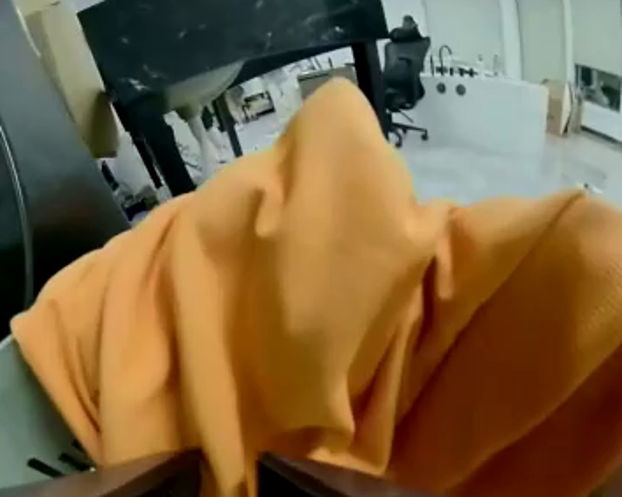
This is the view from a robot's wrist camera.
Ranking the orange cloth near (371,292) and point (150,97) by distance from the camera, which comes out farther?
Point (150,97)
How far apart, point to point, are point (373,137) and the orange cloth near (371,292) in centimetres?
About 6.6 centimeters
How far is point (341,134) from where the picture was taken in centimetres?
About 11.6 centimeters
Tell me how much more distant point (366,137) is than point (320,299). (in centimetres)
About 2.1 centimeters
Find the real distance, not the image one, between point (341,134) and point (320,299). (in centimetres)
About 7.0 centimeters
